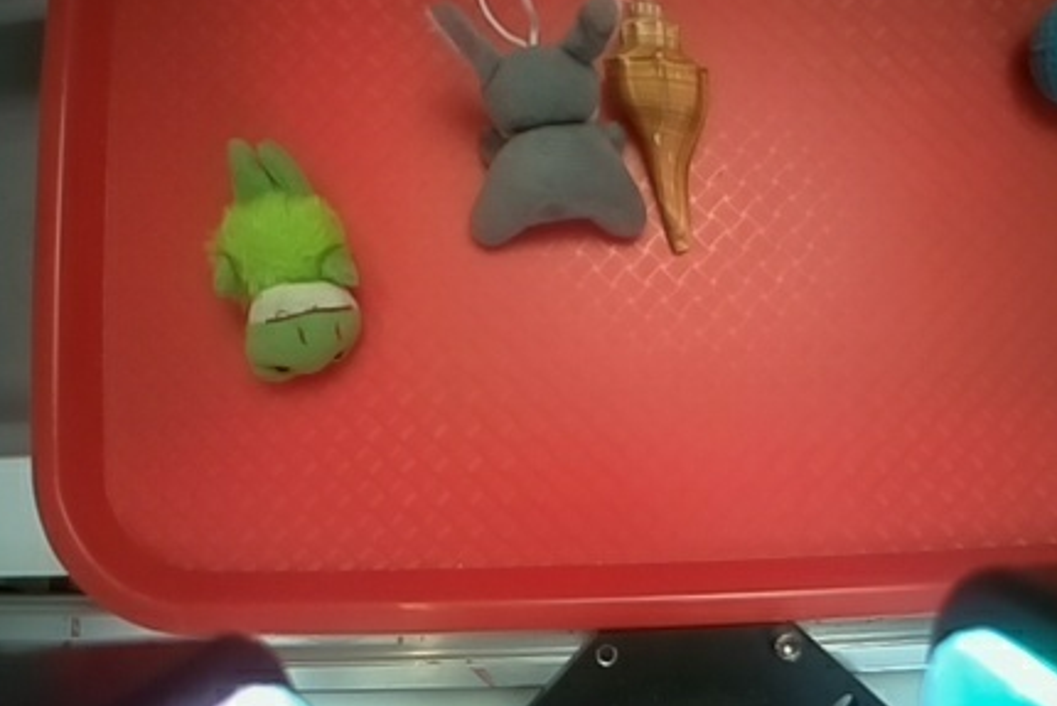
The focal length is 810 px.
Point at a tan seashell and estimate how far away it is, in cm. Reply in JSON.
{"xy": [662, 124], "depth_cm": 26.9}
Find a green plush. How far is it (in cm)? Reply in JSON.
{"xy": [286, 269], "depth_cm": 25.4}
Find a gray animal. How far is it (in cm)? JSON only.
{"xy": [542, 134], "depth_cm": 25.5}
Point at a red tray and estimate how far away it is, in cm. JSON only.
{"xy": [618, 480], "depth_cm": 28.1}
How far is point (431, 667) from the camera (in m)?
0.276
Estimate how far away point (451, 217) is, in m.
0.287
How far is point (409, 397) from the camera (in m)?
0.281
